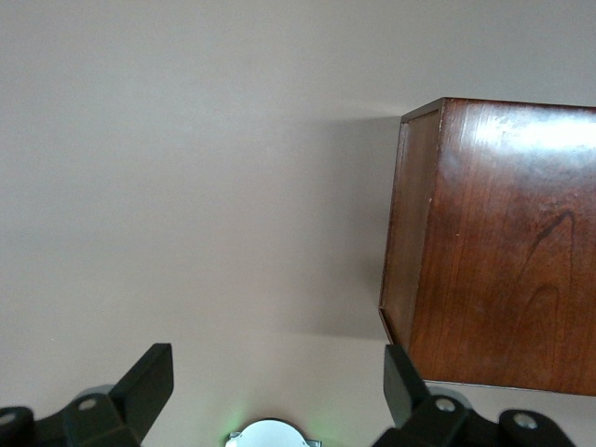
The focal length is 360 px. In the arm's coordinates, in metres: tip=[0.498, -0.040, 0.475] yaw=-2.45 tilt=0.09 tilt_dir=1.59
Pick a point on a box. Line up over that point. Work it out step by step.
Box: at (503, 242)
Going straight down, the gripper lands at: (310, 219)
Offset right in the image ≈ 0.230 m
Offset up in the image ≈ 0.000 m
Image right, in the arm's axes = (cos(yaw), sin(yaw)) = (cos(-2.45), sin(-2.45)) = (-0.770, -0.638)
Image up, in the arm's axes = (-sin(yaw), cos(yaw)) = (0.638, -0.770)
Move = offset right * image right + offset up * image up = 0.230 * (-0.770, -0.638) + 0.000 * (0.638, -0.770) = (-0.177, -0.147) m
Target = tip + move = (0.498, -0.040) + (-0.177, -0.147) = (0.321, -0.187) m
Distance to move = sqrt((-0.177)^2 + (-0.147)^2) = 0.230 m
Lined up before the move (within 0.02 m)? 0.230 >= 0.02, so no
